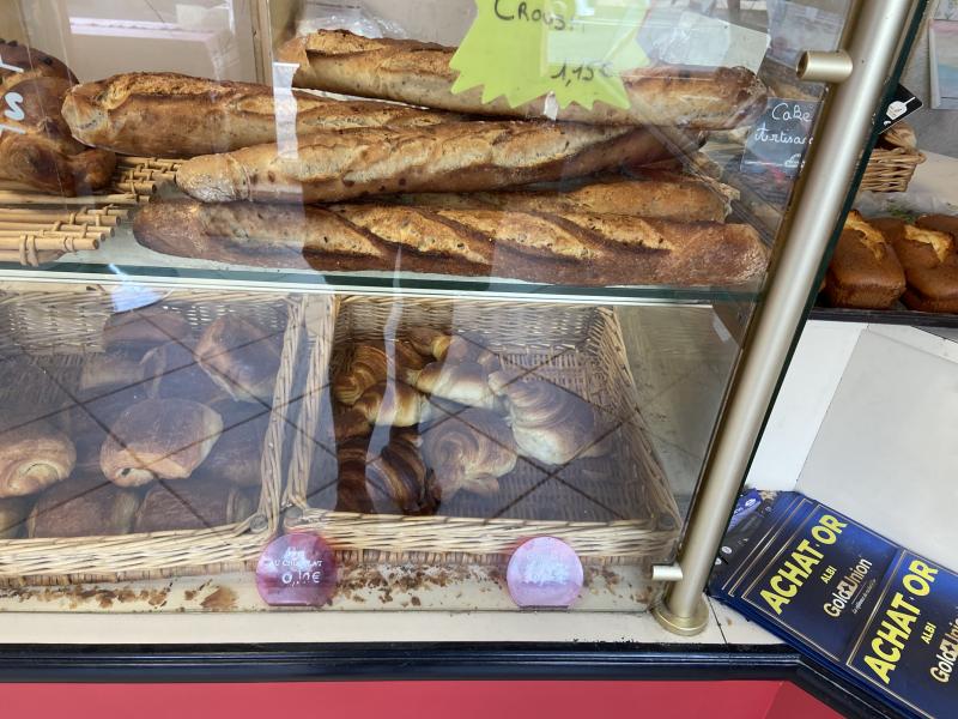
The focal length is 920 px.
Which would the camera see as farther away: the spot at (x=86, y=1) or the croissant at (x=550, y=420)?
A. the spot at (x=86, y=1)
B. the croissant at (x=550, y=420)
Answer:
B
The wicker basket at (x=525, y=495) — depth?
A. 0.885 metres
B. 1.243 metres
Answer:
A
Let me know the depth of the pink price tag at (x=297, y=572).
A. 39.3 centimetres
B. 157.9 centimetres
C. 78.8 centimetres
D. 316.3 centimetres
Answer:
C
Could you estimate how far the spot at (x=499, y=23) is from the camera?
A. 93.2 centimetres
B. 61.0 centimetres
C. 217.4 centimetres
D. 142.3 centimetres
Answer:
B
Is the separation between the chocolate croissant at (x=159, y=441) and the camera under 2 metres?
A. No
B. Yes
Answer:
B
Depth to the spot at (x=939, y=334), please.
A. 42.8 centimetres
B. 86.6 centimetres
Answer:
B
